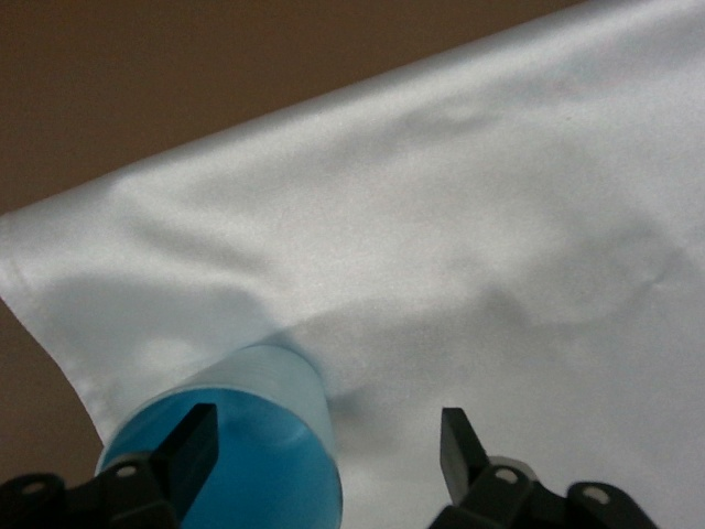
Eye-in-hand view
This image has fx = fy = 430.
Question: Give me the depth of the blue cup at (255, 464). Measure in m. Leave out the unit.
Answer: 0.203

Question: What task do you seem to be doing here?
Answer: Probably grasping or placing a cup

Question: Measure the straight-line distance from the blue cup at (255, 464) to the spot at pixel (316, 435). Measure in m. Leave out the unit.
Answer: 0.085

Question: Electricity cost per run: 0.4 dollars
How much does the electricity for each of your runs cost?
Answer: 0.4 dollars

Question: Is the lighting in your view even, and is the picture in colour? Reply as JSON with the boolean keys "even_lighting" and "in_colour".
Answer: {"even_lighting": false, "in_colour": true}

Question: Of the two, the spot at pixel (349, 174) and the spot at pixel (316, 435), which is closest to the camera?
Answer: spot at pixel (316, 435)

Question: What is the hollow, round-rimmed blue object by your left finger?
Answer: It looks like a blue cup.

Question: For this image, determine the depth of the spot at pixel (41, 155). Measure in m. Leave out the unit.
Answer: 0.207

